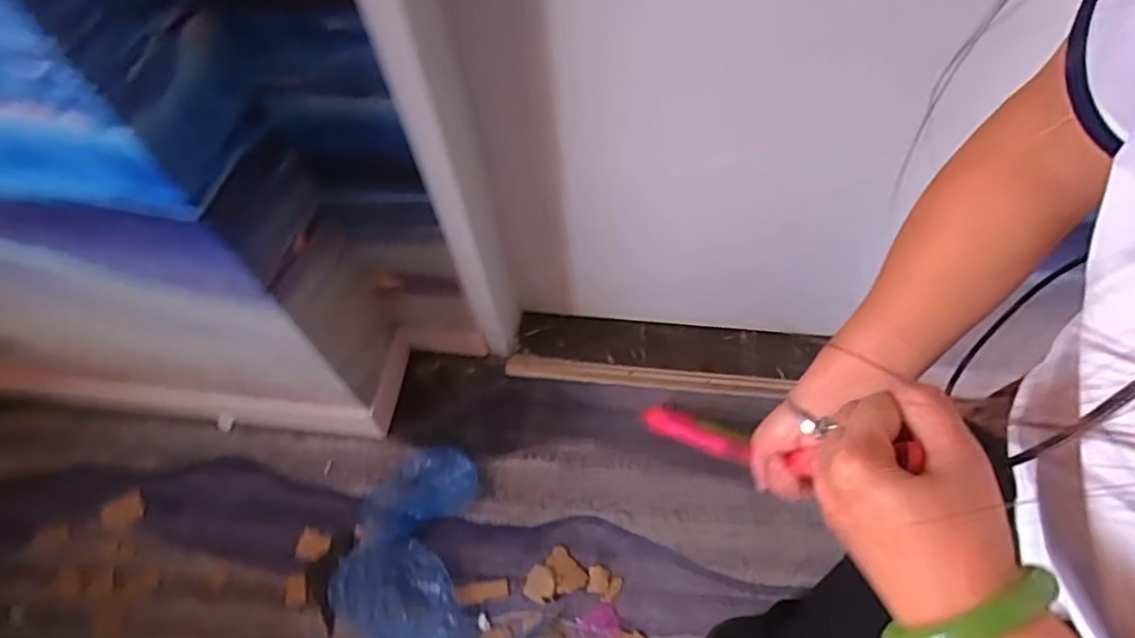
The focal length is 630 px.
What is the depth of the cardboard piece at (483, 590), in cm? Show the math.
Endpoints: (456, 596), (510, 586)
Actual span ~ 10.3 cm
Span in pixels = sqrt((510 - 456)**2 + (596 - 586)**2) = 55 px
Depth = focal length * actual span / span in pixels = 630 * 10.3 / 55 = 118.0 cm
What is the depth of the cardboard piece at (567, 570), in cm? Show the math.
Endpoints: (559, 544), (573, 591)
Actual span ~ 9.3 cm
Span in pixels = sqrt((573 - 559)**2 + (591 - 544)**2) = 49 px
Depth = focal length * actual span / span in pixels = 630 * 9.3 / 49 = 119.6 cm
